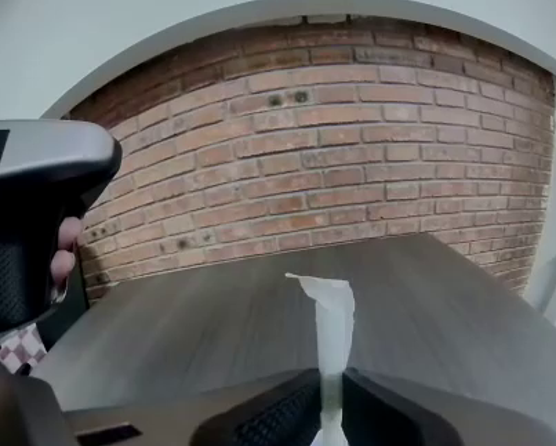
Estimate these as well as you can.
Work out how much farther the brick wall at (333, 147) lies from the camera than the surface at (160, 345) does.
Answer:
Roughly 8.5 inches
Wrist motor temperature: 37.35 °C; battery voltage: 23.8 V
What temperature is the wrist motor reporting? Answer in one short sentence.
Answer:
The wrist motor is reporting 37.35 °C.
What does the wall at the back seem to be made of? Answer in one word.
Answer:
Brick
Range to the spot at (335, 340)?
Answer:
Roughly 3.6 inches
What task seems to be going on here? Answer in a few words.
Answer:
Holding up a thin whitish item
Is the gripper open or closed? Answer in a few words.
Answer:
Closed on a pale strip
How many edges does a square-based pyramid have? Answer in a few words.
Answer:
Eight edges
